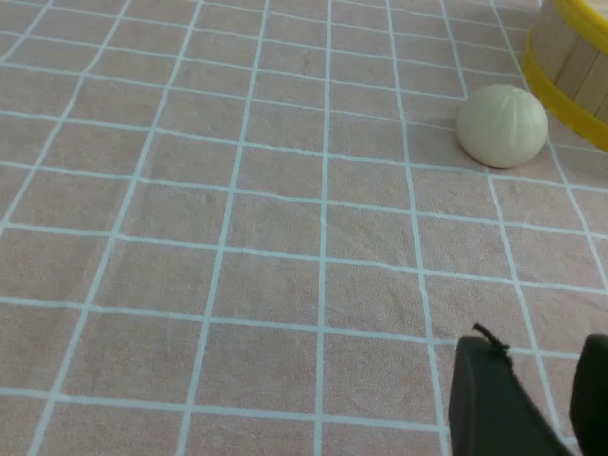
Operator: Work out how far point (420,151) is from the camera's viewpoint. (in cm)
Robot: Roughly 34 cm
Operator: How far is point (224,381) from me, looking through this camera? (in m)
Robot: Roughly 0.22 m
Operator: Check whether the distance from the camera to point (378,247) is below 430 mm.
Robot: Yes
